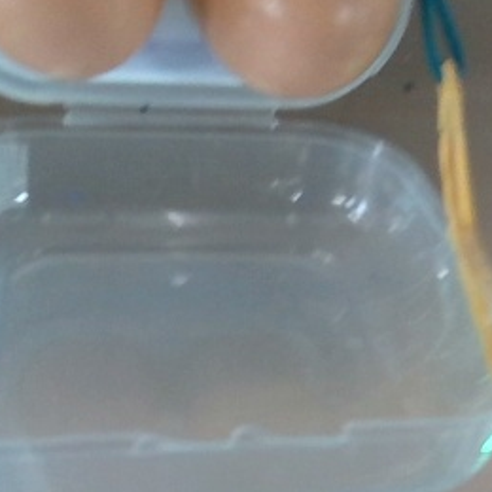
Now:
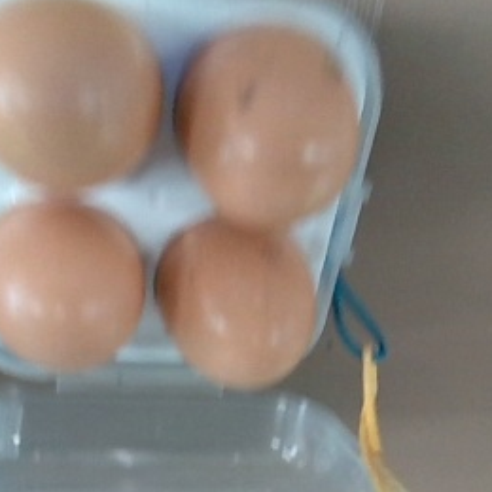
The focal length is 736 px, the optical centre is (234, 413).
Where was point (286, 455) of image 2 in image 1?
[352, 214]
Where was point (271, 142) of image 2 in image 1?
out of view
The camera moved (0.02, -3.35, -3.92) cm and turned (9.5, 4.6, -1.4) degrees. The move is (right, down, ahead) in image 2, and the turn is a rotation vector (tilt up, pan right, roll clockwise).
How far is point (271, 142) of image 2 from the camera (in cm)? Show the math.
In image 1: out of view, so can't triangulate
Depth ≈ 16.7 cm
